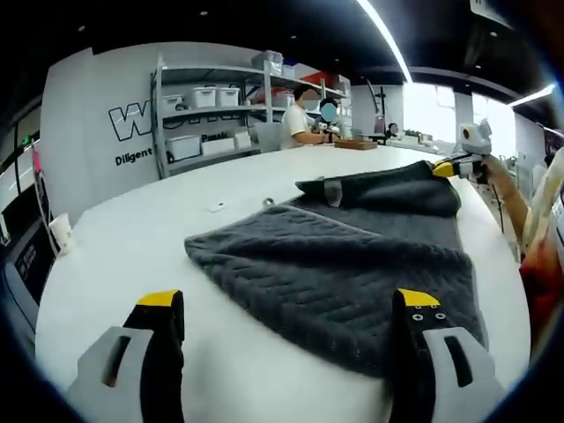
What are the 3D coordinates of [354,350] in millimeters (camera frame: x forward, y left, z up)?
(92, -46, -93)

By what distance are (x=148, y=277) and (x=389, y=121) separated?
21.536 feet

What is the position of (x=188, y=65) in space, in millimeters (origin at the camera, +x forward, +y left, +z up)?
(1376, 1074, 1599)

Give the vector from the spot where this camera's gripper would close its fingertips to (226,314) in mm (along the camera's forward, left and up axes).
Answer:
(19, 50, -42)

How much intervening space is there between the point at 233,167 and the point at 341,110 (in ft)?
14.10

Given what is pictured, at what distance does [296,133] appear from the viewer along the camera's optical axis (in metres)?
1.55

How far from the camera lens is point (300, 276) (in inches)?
6.72

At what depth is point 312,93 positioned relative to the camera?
1.57 m

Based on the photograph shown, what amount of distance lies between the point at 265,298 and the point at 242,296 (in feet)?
0.07

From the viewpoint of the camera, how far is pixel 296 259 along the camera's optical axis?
0.19 meters

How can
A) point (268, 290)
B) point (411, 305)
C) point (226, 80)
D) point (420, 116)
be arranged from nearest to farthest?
point (411, 305) < point (268, 290) < point (226, 80) < point (420, 116)

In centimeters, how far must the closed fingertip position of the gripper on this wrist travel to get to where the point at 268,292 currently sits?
3.7

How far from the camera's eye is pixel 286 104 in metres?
2.72

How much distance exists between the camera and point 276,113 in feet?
10.03

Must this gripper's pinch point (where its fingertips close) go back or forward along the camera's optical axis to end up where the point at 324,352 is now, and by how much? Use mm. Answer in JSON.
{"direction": "back", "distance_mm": 22}

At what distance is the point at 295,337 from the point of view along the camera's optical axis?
0.381 feet

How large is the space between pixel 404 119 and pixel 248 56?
4.78 meters

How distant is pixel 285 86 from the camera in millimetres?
2993

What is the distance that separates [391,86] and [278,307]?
6718 mm

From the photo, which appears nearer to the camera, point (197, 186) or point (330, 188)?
point (330, 188)

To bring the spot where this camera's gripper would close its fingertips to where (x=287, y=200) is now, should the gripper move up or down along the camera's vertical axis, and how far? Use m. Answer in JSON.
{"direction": "up", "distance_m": 0.071}

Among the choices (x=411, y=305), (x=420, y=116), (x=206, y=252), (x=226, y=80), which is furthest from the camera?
(x=420, y=116)

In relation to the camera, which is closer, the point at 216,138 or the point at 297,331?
the point at 297,331

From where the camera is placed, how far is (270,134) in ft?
5.77

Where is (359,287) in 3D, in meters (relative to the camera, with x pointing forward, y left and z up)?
(0.149, -0.067, -0.070)

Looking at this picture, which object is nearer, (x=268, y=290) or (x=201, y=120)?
(x=268, y=290)

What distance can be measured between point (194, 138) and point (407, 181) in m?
2.27
